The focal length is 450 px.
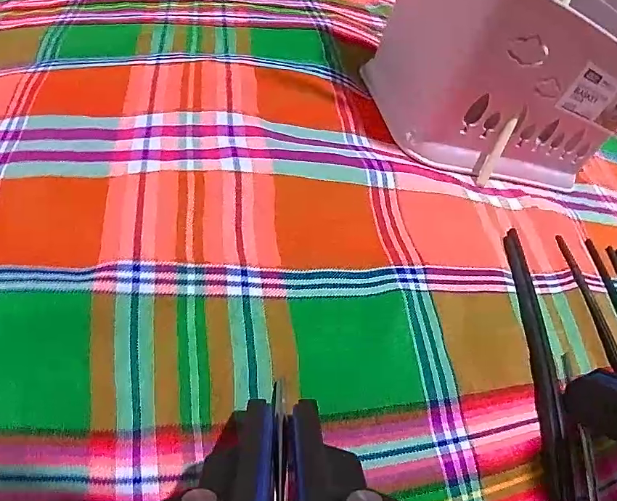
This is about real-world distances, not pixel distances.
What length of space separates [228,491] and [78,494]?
0.160 feet

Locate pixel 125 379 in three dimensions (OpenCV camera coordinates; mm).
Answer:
(-52, 36, 115)

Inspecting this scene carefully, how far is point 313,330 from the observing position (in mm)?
143

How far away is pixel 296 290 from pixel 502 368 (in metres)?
0.09

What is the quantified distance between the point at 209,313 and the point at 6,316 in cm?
6.6

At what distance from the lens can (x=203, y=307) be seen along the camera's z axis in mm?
137

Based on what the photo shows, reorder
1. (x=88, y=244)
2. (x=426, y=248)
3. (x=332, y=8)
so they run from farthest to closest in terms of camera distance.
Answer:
(x=332, y=8) > (x=426, y=248) > (x=88, y=244)

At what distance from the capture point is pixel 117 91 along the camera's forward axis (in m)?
0.19

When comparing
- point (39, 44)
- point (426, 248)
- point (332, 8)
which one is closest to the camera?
point (426, 248)

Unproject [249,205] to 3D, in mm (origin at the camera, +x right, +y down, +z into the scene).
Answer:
(-22, -17, 166)

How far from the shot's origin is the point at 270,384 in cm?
12.8

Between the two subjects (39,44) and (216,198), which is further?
(39,44)

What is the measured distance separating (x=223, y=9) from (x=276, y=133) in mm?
134

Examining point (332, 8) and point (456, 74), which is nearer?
point (456, 74)

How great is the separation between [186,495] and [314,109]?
0.19 m

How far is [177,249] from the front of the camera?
0.15 m

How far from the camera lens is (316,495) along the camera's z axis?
0.08 m

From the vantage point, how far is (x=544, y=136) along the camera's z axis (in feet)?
0.75

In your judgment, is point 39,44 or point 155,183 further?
point 39,44

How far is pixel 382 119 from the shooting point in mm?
241

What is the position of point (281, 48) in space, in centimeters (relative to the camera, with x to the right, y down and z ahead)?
(-1.5, -12.0, 24.5)

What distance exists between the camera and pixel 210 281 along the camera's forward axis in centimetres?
14.3

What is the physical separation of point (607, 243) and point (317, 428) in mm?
241
